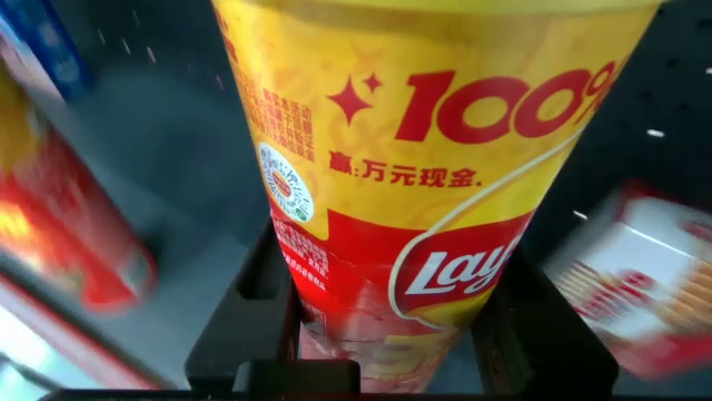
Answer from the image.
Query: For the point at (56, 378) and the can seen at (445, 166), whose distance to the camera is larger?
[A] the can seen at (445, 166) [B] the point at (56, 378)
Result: [B] the point at (56, 378)
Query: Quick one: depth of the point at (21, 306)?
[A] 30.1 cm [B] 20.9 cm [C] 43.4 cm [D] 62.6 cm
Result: [A] 30.1 cm
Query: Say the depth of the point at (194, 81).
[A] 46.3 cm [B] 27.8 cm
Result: [A] 46.3 cm
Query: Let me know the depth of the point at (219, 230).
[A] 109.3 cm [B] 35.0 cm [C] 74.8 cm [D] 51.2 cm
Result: [B] 35.0 cm
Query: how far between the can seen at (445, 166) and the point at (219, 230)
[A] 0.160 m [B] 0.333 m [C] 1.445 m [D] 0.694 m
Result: [B] 0.333 m
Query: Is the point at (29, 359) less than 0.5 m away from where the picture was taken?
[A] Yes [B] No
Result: [A] Yes
